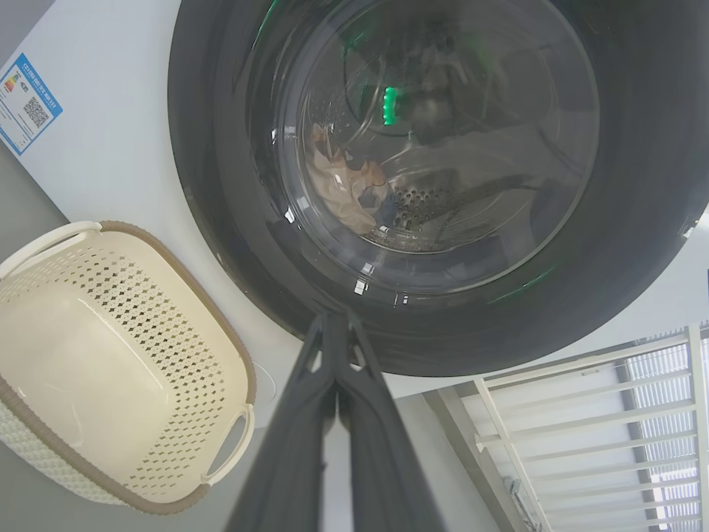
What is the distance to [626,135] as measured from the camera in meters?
0.30

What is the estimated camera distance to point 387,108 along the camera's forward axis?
0.36 meters

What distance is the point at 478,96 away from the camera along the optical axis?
0.34 m

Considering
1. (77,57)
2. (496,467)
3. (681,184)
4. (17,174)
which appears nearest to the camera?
(681,184)

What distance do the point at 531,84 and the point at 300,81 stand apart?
213 millimetres

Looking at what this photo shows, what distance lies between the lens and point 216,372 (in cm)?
51.0

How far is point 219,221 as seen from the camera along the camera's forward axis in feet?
1.25

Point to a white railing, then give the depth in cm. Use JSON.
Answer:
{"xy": [575, 414], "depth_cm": 163.2}

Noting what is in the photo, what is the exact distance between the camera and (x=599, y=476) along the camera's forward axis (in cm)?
155.3

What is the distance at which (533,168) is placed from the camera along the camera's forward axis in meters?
0.35

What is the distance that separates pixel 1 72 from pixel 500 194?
56.7 centimetres

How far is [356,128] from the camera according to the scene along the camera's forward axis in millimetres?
369

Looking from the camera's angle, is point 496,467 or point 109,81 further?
point 496,467

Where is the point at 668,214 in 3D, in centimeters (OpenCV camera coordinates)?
(27.2, -4.4, 30.9)

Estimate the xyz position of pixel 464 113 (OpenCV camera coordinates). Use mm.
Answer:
(104, -143, 346)

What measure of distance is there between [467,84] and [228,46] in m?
0.21

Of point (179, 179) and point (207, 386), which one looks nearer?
point (179, 179)

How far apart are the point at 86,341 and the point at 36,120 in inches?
10.83
